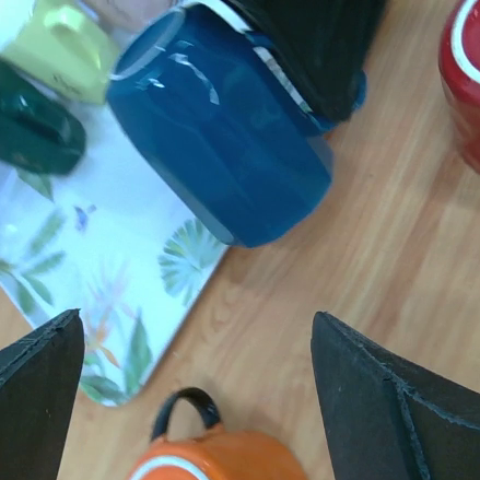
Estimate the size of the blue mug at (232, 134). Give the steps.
Actual span ≈ 11.3 cm
Edge pixels: (147, 27), (300, 219)
Span in the image = √((300 - 147)² + (219 - 27)²) = 246 px
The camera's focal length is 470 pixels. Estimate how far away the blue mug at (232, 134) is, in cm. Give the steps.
Distance from the camera = focal length · actual span / span in the image = 470 · 11.3 / 246 = 21.6 cm
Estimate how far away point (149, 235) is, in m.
0.41
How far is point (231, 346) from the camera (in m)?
0.34
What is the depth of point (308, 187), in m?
0.23
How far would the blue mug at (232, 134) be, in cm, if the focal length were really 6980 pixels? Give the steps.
Distance from the camera = focal length · actual span / span in the image = 6980 · 11.3 / 246 = 320.6 cm
